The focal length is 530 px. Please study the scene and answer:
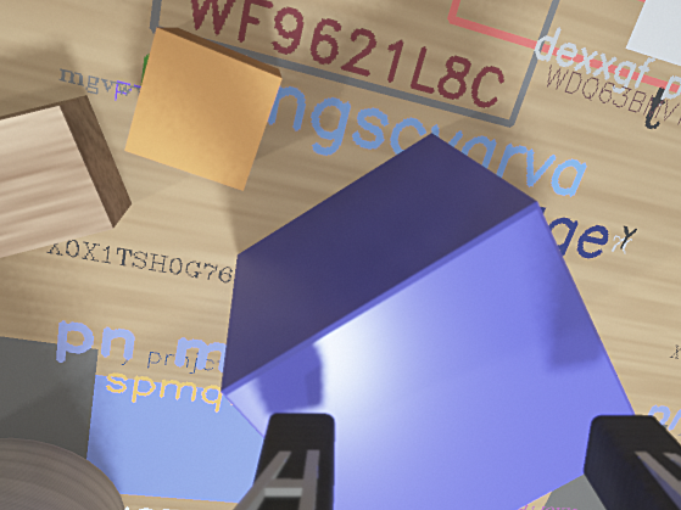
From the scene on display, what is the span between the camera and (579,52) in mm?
130

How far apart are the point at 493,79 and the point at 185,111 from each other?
0.244 ft

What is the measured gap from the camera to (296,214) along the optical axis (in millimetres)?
137

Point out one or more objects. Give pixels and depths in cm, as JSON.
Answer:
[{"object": "block", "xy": [423, 349], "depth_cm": 8.8}]

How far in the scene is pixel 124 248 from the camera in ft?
0.44

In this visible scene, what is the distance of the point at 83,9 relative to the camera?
0.11 meters

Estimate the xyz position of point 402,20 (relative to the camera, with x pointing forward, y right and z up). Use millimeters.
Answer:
(122, 14, 54)

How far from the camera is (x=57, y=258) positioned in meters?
0.13

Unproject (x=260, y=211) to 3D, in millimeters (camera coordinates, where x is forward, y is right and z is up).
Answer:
(135, -20, 11)

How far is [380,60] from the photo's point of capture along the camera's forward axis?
125 millimetres

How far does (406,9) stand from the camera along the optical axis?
121mm

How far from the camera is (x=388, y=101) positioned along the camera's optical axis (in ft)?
0.42

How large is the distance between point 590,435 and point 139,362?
0.12 metres
